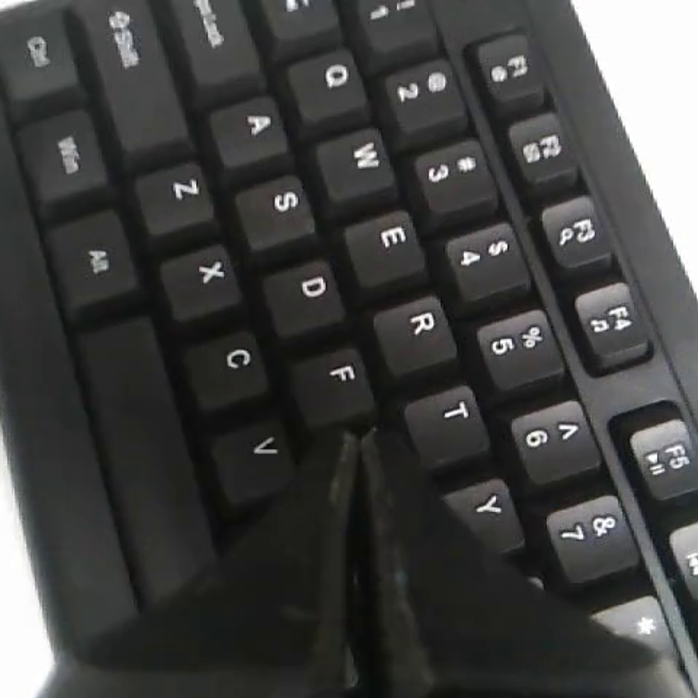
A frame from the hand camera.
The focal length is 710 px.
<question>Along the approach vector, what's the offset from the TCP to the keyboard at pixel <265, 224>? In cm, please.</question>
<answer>4.4cm.</answer>
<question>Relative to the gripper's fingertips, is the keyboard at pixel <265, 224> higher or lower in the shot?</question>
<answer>Higher.</answer>
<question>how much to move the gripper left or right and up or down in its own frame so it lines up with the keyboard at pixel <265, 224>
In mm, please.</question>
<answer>18mm to the left, 40mm up.</answer>
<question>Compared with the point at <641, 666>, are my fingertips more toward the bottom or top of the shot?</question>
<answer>Top.</answer>
